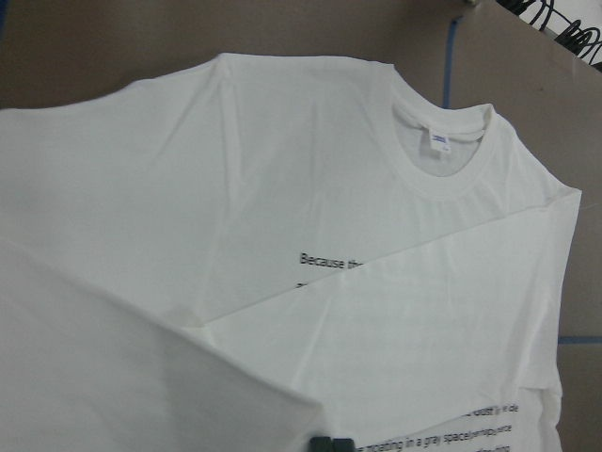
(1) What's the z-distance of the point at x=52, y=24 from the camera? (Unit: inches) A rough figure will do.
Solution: I'd say 11 inches.
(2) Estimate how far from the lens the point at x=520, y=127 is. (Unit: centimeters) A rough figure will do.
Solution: 54 centimeters.
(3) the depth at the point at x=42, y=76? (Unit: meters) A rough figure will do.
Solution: Around 0.27 meters.
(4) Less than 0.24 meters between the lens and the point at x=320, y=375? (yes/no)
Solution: no
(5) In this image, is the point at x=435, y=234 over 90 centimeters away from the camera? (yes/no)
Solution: no
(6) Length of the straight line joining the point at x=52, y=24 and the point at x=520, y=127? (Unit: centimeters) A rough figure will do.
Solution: The distance is about 51 centimeters.
